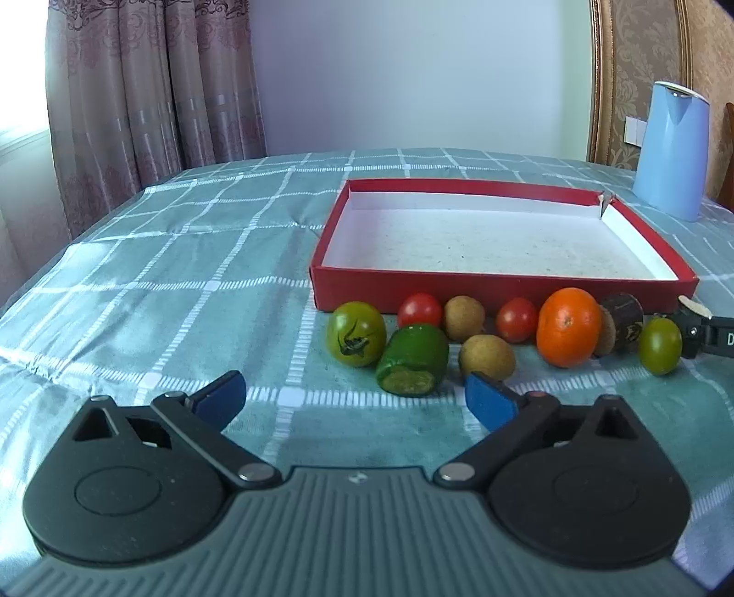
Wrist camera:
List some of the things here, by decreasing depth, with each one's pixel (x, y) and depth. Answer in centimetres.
1. patterned curtain: [140, 93], 65.0 cm
2. red cherry tomato: [419, 308], 19.3 cm
3. brown potato: [464, 316], 18.9 cm
4. red cherry tomato: [516, 321], 18.4 cm
5. green tomato: [356, 335], 17.1 cm
6. brown potato: [491, 355], 15.8 cm
7. orange fruit: [569, 321], 15.6 cm
8. green cucumber piece: [414, 362], 15.3 cm

